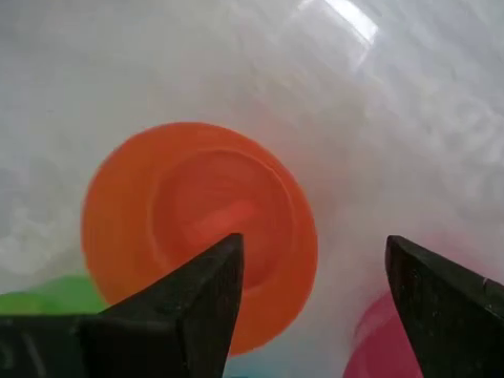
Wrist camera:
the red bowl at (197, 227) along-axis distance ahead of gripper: 0.100m
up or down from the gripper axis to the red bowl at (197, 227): down
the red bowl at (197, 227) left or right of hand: left
